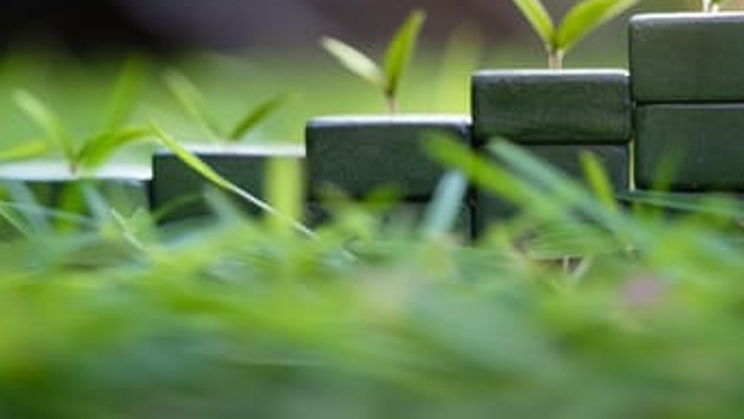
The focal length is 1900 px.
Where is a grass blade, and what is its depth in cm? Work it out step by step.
Location: (220, 179)
Endpoints: (150, 129), (313, 235)
Size in pixels = sqrt((313 - 150)^2 + (235 - 129)^2) = 194 px
Real size: about 2.8 cm
Depth = focal length * real size / size in pixels = 1900 * 2.8 / 194 = 27.4 cm
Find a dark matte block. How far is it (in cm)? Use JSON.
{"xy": [50, 192], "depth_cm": 30.2}
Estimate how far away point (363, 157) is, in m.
0.293
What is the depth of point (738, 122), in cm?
28.2
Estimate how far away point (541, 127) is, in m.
0.289
